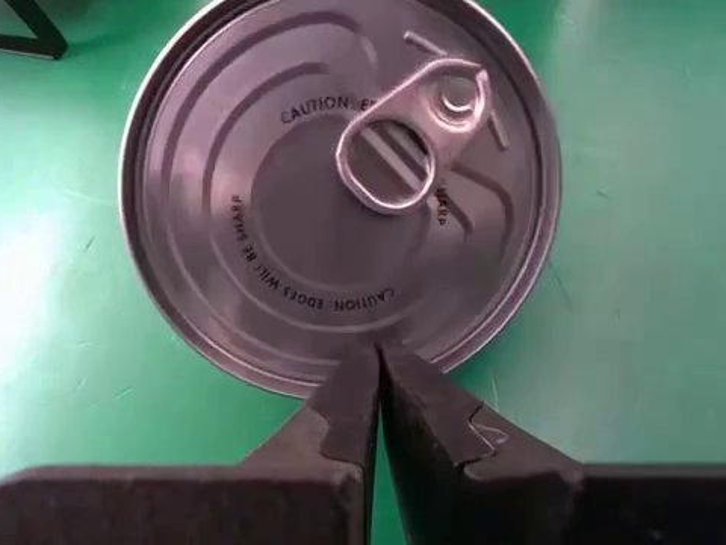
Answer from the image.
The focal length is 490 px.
(1) Distance of the spot at pixel column 515, row 509 from the lens, in centimeters? Digits only.
Solution: 4.5
(2) Find the depth of the silvery pull-tab lid at pixel column 338, row 180. (Unit: centimeters) Digits only.
Solution: 10.4
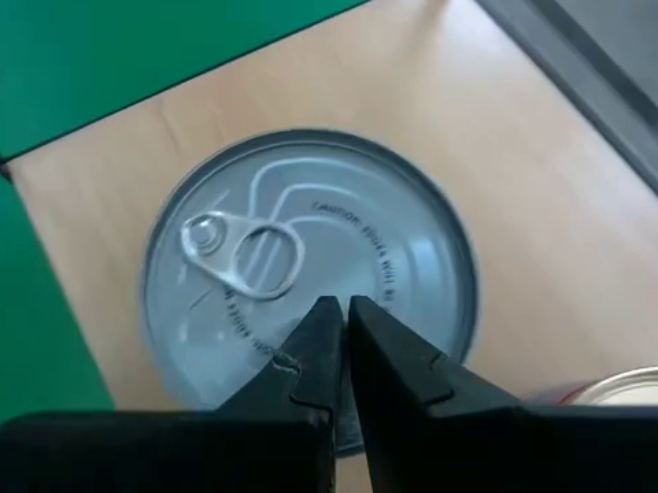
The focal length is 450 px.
(3) Distance of the silver-lidded can at pixel column 311, row 280 from the lens, in centimeters? Digits only.
Solution: 11.7
(4) Find the depth of the spot at pixel column 130, row 91. (Unit: centimeters) Digits only.
Solution: 21.6
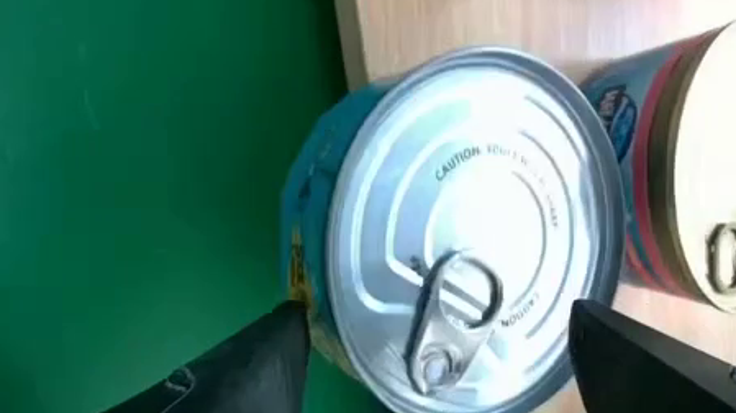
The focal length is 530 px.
(5) Distance of the spot at pixel column 694, row 66 from the lens, in centimeters? Digits only.
Solution: 13.4
(6) Find the depth of the spot at pixel column 158, row 167. (Unit: centimeters) Digits only.
Solution: 15.8
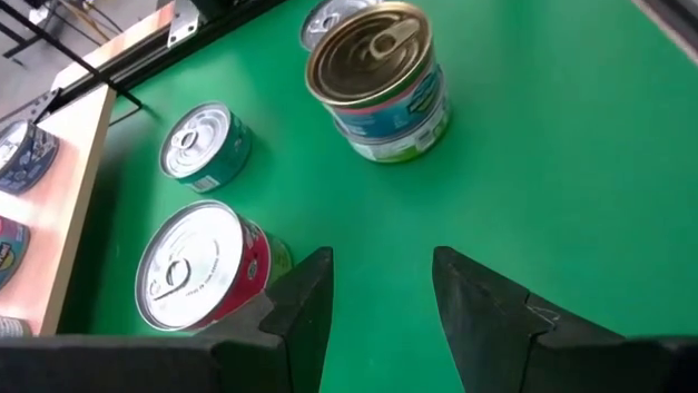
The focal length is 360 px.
(7) Distance of the spot at pixel column 225, row 261 from the lens, in centimeters? Digits only.
Solution: 22.0
(8) Find the depth of the teal can at pixel column 202, row 145. (Unit: centimeters) Digits only.
Solution: 33.4
